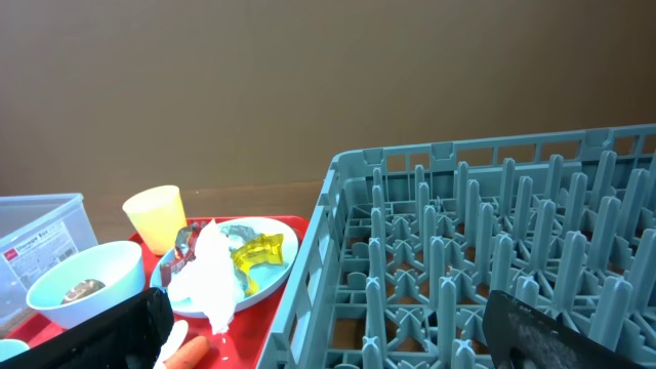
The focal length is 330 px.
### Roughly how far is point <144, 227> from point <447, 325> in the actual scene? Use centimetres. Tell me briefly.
A straight line from point <144, 227> to point <447, 325> would be 40 cm long.

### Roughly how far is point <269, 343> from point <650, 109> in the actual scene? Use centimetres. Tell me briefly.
A straight line from point <269, 343> to point <650, 109> would be 66 cm long.

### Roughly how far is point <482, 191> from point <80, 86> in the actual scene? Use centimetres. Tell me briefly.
A straight line from point <482, 191> to point <80, 86> would be 76 cm long.

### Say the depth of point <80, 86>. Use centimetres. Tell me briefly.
The distance from the camera to point <80, 86> is 66 cm.

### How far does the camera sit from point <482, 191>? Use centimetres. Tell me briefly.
Relative to the camera, point <482, 191> sits at a depth of 45 cm.

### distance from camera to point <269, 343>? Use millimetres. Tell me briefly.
Point <269, 343> sits 200 mm from the camera.

